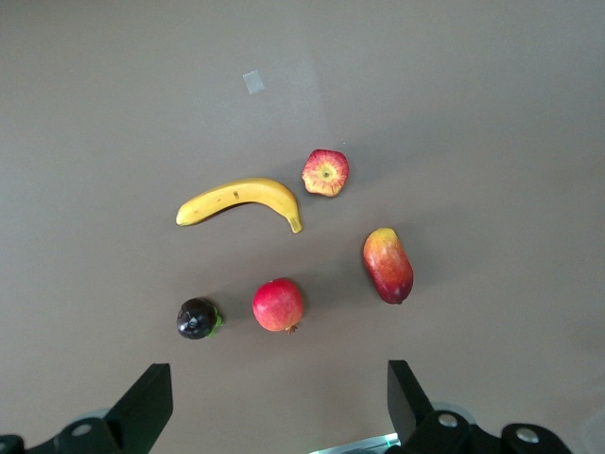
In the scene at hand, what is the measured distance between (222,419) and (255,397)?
0.073 meters

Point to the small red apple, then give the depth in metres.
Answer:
[325, 172], 0.506 metres

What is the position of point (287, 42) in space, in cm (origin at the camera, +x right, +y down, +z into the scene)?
(-2.5, -27.3, 52.7)

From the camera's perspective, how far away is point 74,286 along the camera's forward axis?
0.588m

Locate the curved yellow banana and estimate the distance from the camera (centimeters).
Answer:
(241, 199), 54.7 centimeters

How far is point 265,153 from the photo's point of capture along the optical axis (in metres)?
0.557

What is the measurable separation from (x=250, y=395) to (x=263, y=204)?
0.336 meters

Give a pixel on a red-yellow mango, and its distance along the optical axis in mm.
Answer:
(388, 266), 542 mm

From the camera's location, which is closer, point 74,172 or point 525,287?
point 74,172

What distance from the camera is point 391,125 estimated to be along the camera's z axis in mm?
554

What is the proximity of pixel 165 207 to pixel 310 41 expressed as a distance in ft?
1.082

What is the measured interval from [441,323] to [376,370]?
138mm

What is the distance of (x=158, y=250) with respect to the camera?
58.1 centimetres

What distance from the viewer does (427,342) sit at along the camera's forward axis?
626mm

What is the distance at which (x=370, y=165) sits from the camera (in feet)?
1.853

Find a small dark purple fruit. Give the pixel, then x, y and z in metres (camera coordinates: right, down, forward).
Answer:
(198, 317), at (-0.162, 0.130, 0.551)

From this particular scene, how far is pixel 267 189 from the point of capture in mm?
543

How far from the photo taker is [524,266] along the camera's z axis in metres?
0.604

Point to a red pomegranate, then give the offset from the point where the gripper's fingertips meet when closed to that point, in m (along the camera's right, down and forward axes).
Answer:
(278, 305), offset (-0.029, 0.046, 0.373)

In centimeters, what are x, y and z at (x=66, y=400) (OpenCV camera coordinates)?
(-41.2, 29.3, 62.7)

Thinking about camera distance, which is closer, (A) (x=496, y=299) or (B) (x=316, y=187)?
(B) (x=316, y=187)
